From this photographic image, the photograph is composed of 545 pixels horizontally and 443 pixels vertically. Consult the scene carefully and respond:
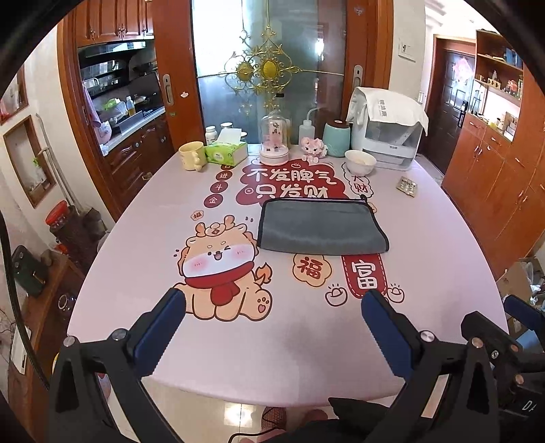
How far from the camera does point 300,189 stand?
610 millimetres

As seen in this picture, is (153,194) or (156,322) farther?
(153,194)

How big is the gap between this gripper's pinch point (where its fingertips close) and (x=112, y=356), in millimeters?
100

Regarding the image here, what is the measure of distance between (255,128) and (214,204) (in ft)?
1.558

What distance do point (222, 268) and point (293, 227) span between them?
18.5cm

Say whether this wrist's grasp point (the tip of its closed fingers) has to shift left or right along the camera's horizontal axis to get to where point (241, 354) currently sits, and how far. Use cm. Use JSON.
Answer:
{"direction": "left", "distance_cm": 4.8}

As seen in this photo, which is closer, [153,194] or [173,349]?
[173,349]

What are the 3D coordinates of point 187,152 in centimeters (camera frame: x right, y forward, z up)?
(-28.8, 64.9, 26.9)

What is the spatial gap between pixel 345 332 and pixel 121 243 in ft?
1.916

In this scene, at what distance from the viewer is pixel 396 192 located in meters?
0.603

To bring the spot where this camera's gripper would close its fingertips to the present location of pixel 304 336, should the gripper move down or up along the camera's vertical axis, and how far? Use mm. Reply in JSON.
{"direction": "down", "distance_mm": 144}

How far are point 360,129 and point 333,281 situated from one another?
1.847 ft

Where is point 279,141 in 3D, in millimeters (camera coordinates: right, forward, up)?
(29, 685, 312)

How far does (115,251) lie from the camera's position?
0.451 metres

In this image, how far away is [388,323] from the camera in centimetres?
7.8

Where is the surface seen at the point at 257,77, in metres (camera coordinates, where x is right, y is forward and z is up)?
(-0.056, 0.684, 0.624)

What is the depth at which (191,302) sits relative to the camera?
1.206 feet

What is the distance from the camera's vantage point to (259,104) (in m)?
0.774

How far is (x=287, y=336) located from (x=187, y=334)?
0.584 feet

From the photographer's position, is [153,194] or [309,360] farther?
[153,194]

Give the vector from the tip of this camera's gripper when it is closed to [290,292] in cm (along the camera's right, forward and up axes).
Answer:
(3.7, 25.3, -8.1)

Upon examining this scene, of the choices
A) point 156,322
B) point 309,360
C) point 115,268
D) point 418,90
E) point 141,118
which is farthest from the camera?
point 141,118

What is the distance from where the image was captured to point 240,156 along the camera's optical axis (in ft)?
2.376

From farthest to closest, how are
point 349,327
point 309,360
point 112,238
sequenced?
point 112,238
point 349,327
point 309,360

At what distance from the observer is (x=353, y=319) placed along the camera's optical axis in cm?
33.7

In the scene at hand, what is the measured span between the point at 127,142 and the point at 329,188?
158.2 centimetres

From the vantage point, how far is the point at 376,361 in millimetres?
276
